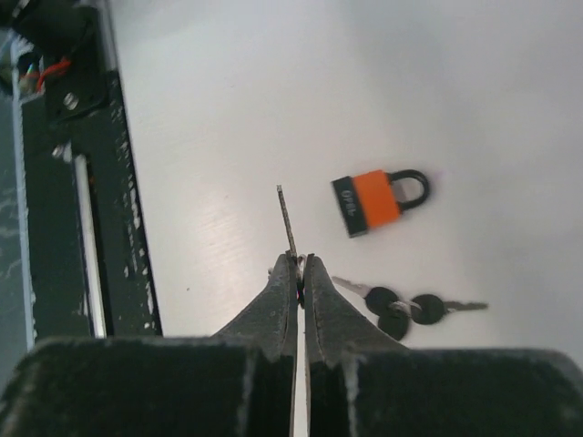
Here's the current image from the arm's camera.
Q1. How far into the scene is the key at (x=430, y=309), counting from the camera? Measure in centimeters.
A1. 28.2 centimeters

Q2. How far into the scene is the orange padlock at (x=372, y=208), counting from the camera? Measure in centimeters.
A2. 29.4 centimeters

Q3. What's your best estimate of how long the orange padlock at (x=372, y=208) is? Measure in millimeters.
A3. 72 millimeters

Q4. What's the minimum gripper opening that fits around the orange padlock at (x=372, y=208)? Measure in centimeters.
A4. 4.2 centimeters

